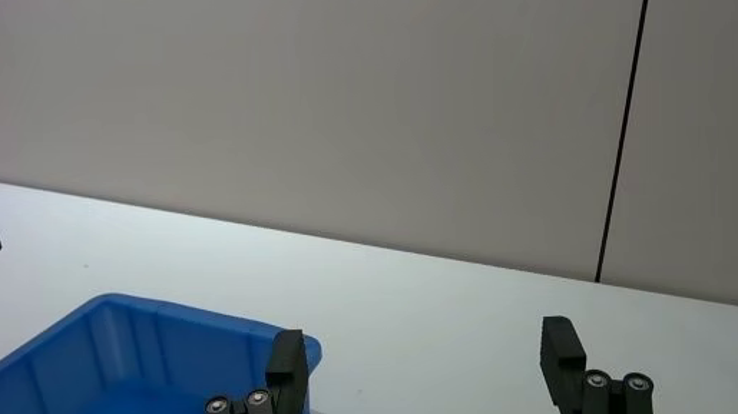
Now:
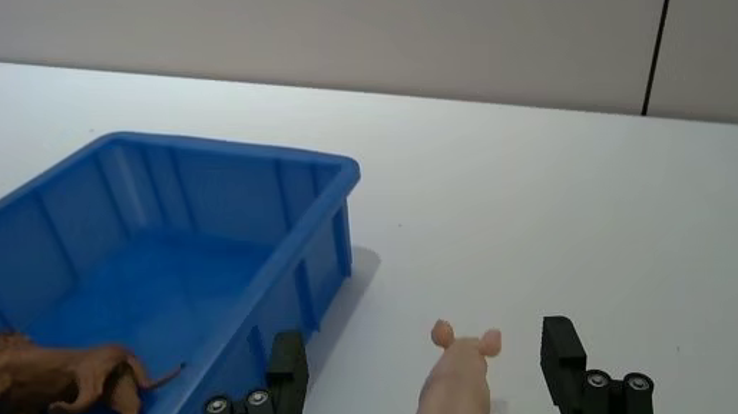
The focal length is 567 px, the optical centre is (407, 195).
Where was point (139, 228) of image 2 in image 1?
[118, 379]
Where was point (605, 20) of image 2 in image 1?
[560, 196]
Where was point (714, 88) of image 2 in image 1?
[659, 261]
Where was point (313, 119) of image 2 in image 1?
[292, 267]
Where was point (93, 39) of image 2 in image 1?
[100, 171]
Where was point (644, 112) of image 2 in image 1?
[597, 279]
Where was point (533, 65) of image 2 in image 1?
[497, 228]
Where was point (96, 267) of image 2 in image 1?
out of view
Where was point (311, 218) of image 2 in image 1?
hidden
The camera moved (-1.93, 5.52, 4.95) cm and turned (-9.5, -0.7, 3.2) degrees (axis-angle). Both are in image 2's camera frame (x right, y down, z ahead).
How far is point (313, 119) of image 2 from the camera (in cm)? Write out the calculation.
In image 1: (292, 267)
Lens distortion: small
Without the rotation = (292, 267) rotated by (9.5, 0.7, -3.2) degrees = (302, 179)
Shift in y = 179 - 119 = 60 px
Pixels from centre = 179 - 195 = -16 px
Depth = (focal length * move down - pixels from centre * move ahead) / shift = (567 * 5.52 - (-16) * 4.95) / 60 = (3129.84 - (-79.2)) / 60 = 3209.04 / 60 = 53.5 cm
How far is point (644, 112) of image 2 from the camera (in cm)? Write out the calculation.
In image 1: (597, 279)
Lens distortion: small
Without the rotation = (597, 279) rotated by (9.5, 0.7, -3.2) degrees = (605, 174)
Shift in y = 174 - 112 = 62 px
Pixels from centre = 174 - 195 = -21 px
Depth = (focal length * move down - pixels from centre * move ahead) / shift = (567 * 5.52 - (-21) * 4.95) / 62 = (3129.84 - (-103.95)) / 62 = 3233.79 / 62 = 52.2 cm
